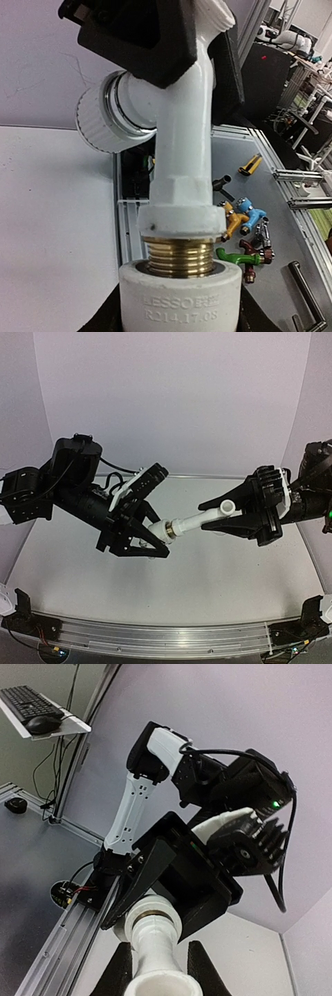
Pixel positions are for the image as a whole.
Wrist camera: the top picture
How far into the scene is the point at (282, 24), counting from the camera in centimetres?
Answer:
217.6cm.
Work out how far the ribbed knob seen at (99, 123) is from the camera's viewpoint. [centimetres]
Answer:
10.2cm.
Please tell me the depth of the point at (137, 286) as seen from the camera. [centimetres]
Answer:
6.0cm.
Of the short white cylindrical fitting seen at (179, 302) and the point at (33, 99), which has the smaller depth?
Answer:
The short white cylindrical fitting seen at (179, 302).
What's the length of the vector from the point at (281, 319) to the short white cylindrical fitting seen at (179, 302) in centimetres?
Answer:
52.7cm.
dist the point at (137, 286) to the ribbed knob seen at (99, 123) in centimetres?
Answer:
7.1cm.
